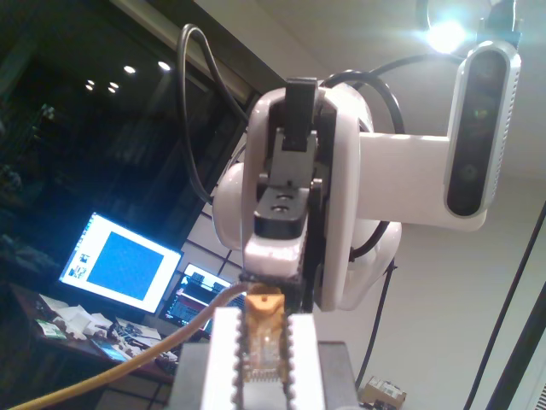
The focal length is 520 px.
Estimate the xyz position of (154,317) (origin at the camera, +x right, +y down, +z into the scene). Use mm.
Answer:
(-489, 443, 2143)

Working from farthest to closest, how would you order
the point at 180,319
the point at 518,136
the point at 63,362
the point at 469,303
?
1. the point at 469,303
2. the point at 518,136
3. the point at 180,319
4. the point at 63,362

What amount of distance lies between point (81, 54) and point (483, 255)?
2.252 metres

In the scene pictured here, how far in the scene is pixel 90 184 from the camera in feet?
7.898

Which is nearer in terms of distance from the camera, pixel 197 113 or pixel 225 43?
pixel 225 43

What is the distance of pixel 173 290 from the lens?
2272 mm

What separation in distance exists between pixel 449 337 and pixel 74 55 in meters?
2.291

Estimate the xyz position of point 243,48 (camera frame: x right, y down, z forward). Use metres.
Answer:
(-0.134, -0.707, 2.300)

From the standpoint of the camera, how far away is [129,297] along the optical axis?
6.421 ft

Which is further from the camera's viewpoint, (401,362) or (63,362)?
(401,362)

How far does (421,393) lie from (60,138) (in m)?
2.154

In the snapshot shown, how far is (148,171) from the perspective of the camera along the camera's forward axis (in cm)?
255.8

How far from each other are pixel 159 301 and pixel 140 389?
351 millimetres

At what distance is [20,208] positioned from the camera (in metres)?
2.259

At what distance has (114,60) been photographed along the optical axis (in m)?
2.427

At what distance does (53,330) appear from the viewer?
153.7cm

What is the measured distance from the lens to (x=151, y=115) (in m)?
2.544

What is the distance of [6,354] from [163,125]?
1327mm

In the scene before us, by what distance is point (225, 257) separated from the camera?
105.92 inches

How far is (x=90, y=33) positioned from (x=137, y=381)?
151.9 centimetres

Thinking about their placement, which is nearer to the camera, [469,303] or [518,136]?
[518,136]

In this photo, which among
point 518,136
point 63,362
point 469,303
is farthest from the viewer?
point 469,303

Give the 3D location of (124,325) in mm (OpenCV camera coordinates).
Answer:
(-543, 422, 1896)
